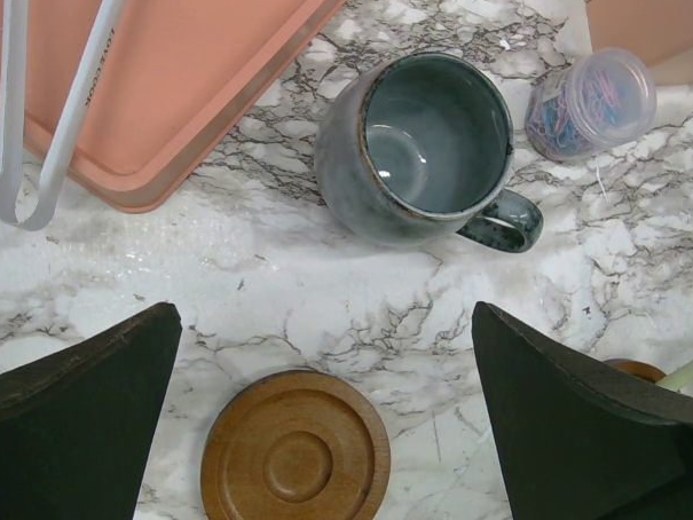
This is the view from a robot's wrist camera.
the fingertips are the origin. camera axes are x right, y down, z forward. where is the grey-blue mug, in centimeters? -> 4.7, -7.8, 16.2
